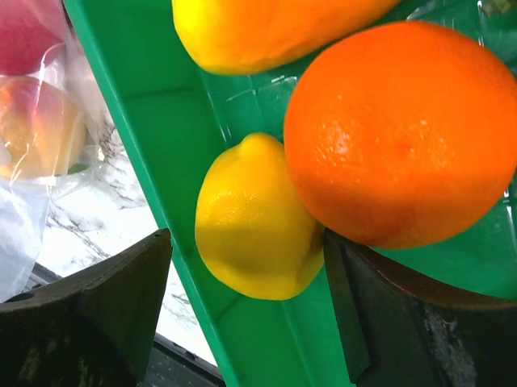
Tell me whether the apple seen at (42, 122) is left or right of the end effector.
Left!
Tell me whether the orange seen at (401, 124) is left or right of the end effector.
Right!
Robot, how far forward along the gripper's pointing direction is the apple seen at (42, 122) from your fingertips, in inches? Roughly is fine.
Still 4 in.
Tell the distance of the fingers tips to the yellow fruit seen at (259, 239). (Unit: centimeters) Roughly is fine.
2 cm in a straight line.
